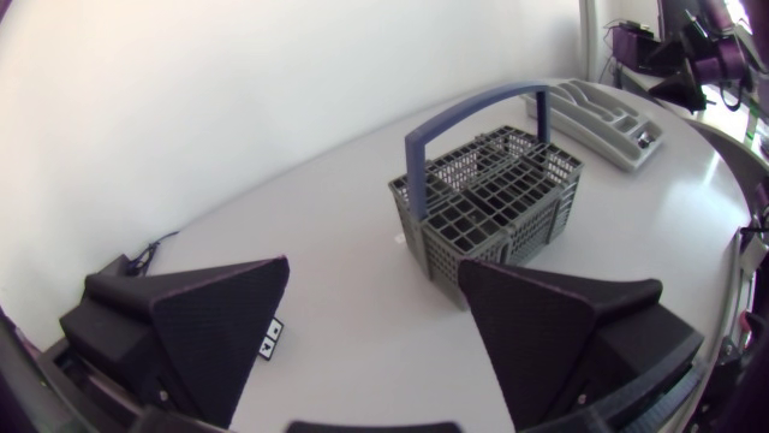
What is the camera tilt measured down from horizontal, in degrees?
42 degrees
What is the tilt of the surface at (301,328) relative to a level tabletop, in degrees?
0 degrees
